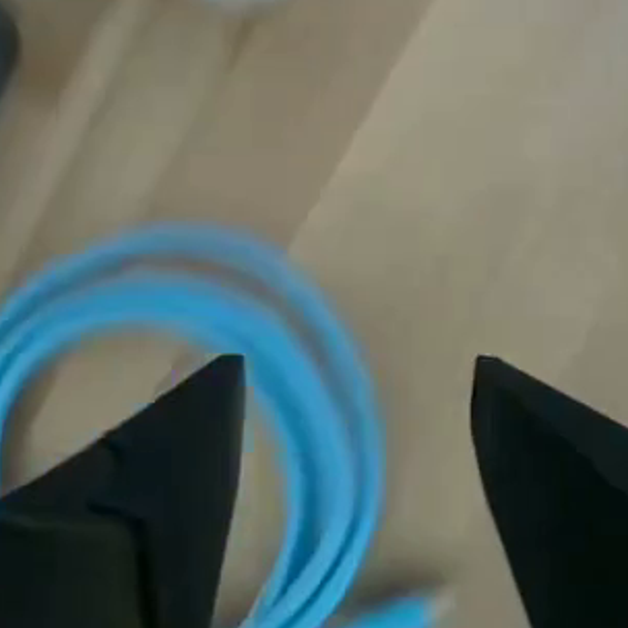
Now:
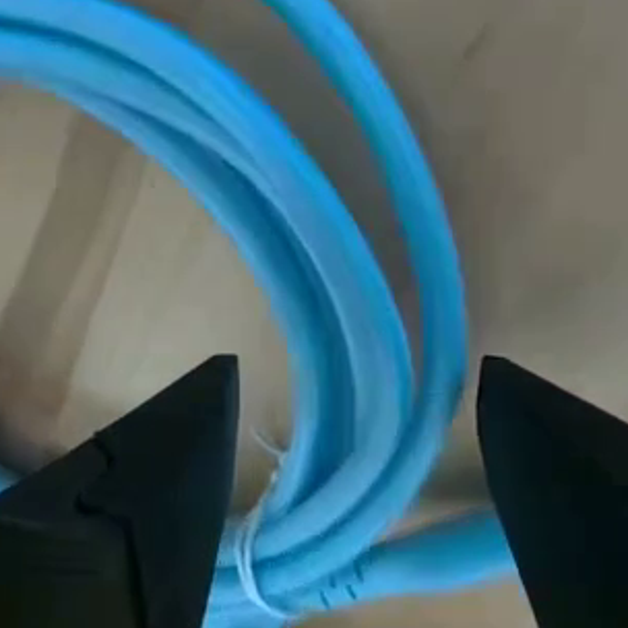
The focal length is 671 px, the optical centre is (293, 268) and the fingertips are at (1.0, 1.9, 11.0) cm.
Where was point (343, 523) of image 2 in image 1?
[311, 601]
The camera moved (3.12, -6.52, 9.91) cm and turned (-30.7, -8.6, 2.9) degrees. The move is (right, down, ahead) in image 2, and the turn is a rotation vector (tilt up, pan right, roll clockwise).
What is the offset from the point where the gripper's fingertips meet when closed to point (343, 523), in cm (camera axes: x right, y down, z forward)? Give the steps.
Match in image 1: (311, 601)
Lens distortion: small
With the camera's turn undone = (311, 601) rotated by (30.7, 8.6, -2.9) degrees = (415, 215)
Parallax in y = 215 - 523 = -308 px
Pixels from centre = 215 - 268 = -53 px
Depth = (focal length * move down - pixels from centre * move ahead) / parallax = (671 * (-6.52) - (-53) * 9.91) / (-308) = (-4374.92 - (-525.23)) / (-308) = -3849.69 / (-308) = 12.5 cm
Right of the camera = (x - centre x) * depth / focal length = (343 - 293) * 12.5 / 671 = 0.9 cm
Down from the camera = (y - centre y) * depth / focal length = (523 - 268) * 12.5 / 671 = 4.8 cm
Offset = (right, down, depth) - fingertips = (0.9, 4.8, 12.5) - (1.0, 1.9, 11.0) = (-0.1, 2.9, 1.5) cm
Between the fingers? no
